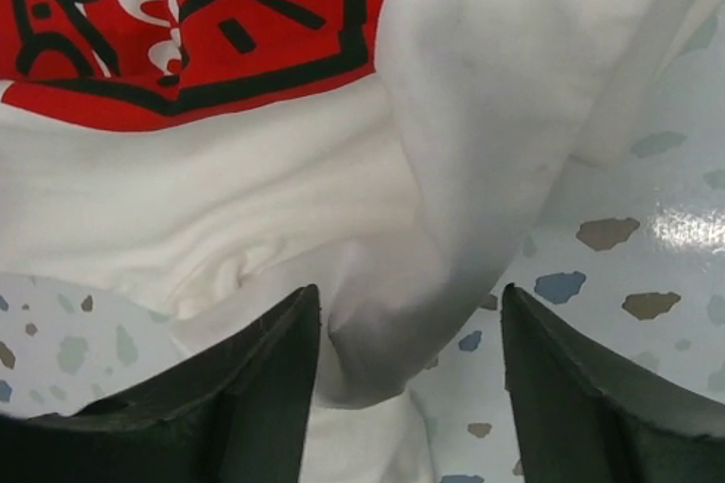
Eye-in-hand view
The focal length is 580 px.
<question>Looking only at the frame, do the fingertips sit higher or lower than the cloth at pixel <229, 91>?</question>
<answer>Lower</answer>
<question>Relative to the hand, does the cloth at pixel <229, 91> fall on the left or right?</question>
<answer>Left</answer>
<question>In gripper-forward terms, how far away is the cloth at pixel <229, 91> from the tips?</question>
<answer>0.061 m</answer>
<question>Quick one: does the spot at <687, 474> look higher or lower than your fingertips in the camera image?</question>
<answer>Lower</answer>
